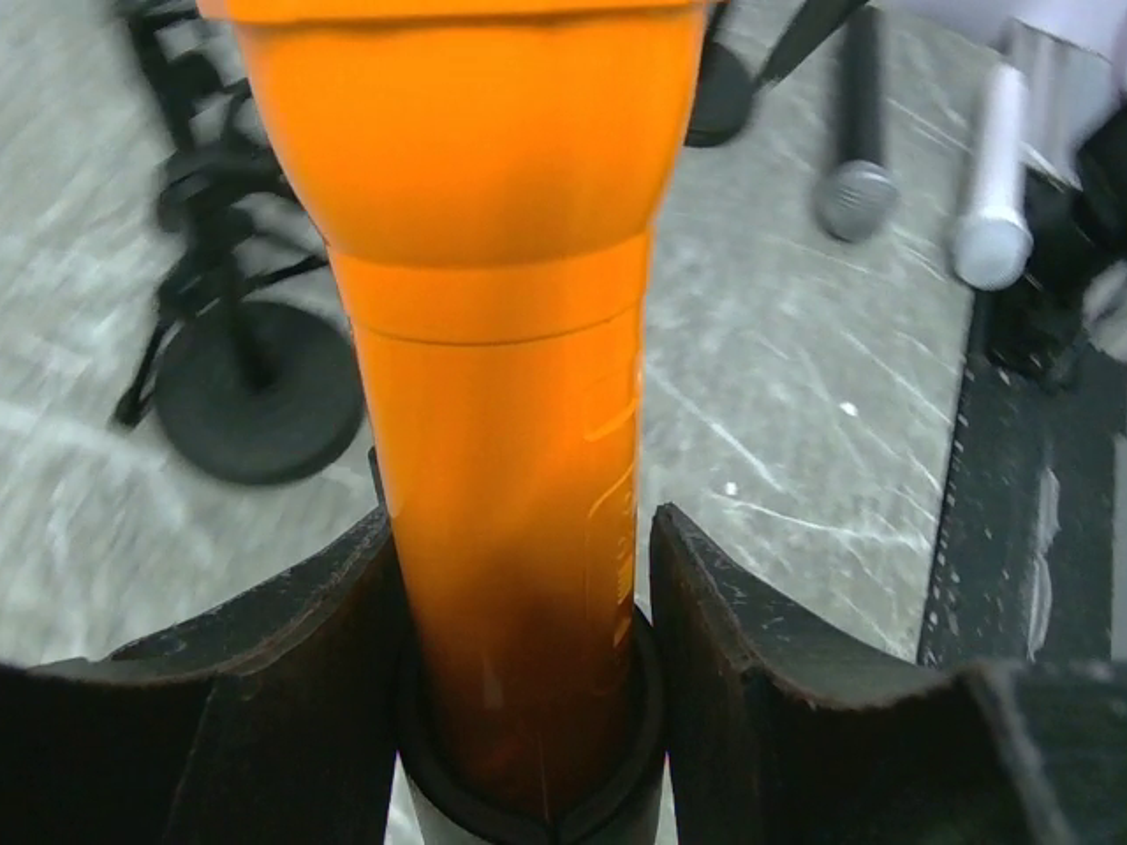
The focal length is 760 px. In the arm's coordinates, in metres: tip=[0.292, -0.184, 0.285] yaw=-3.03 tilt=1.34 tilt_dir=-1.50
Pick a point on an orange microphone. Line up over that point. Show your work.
Orange microphone: at (474, 118)
Spot straight below the gripper: (542, 516)
Offset right in the picture ≈ -0.018 m
Offset up in the picture ≈ 0.002 m
Picture right, in the arm's axes = (cos(yaw), sin(yaw)) = (cos(-3.03), sin(-3.03)) = (-0.994, -0.111)
Picture up, in the arm's axes = (-sin(yaw), cos(yaw)) = (0.111, -0.994)
Move = offset right × picture right + offset up × picture up = -0.018 × (-0.994, -0.111) + 0.002 × (0.111, -0.994) = (0.018, 0.000) m
Goal = tip + move = (0.292, -0.184) + (0.018, 0.000) = (0.310, -0.184) m
Distance to move = √(0.018² + 0.000²) = 0.018 m
Lined up before moving (within 0.02 m)? 0.018 < 0.02, so yes
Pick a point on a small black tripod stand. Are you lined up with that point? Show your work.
Small black tripod stand: at (247, 374)
Spot straight below the gripper: (542, 516)
Offset right in the picture ≈ -0.133 m
Offset up in the picture ≈ 0.149 m
Picture right, in the arm's axes = (cos(yaw), sin(yaw)) = (cos(-3.03), sin(-3.03)) = (-0.994, -0.111)
Picture up, in the arm's axes = (-sin(yaw), cos(yaw)) = (0.111, -0.994)
Move = offset right × picture right + offset up × picture up = -0.133 × (-0.994, -0.111) + 0.149 × (0.111, -0.994) = (0.149, -0.133) m
Goal = tip + move = (0.292, -0.184) + (0.149, -0.133) = (0.441, -0.317) m
Distance to move = √(0.149² + (-0.133)²) = 0.200 m
Lined up (within 0.02 m)? 0.200 ≥ 0.02, so no
